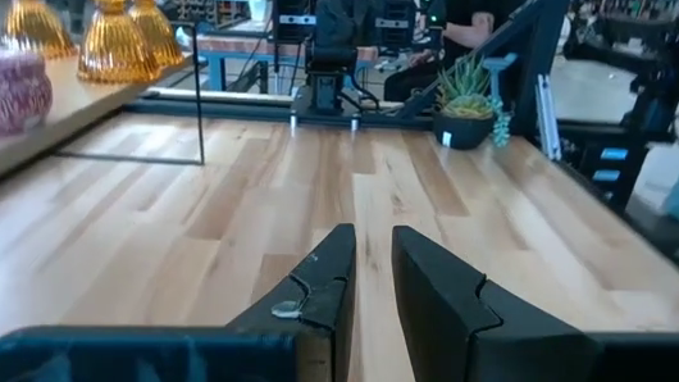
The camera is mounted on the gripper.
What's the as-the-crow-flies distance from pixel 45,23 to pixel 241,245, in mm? 302 mm
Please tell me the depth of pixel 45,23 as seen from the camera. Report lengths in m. 0.413 m
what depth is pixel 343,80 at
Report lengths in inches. 28.8 in
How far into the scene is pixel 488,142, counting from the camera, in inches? 27.7 in
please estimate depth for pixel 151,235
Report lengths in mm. 406 mm
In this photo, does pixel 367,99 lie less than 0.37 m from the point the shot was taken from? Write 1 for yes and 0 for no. 0
